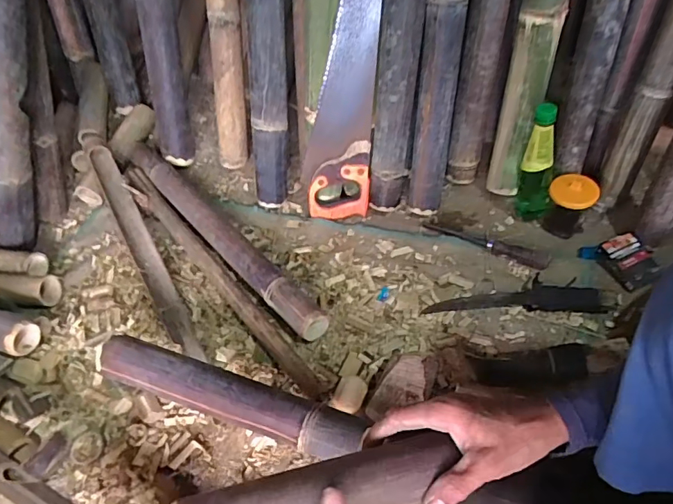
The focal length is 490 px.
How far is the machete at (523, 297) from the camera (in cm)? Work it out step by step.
Edge pixels: (428, 306), (617, 306)
True span ≈ 31.3 cm
Span in the image = 617 - 428 = 189 px
Distance from the camera = focal length × true span / span in the image = 490 × 31.3 / 189 = 81.1 cm
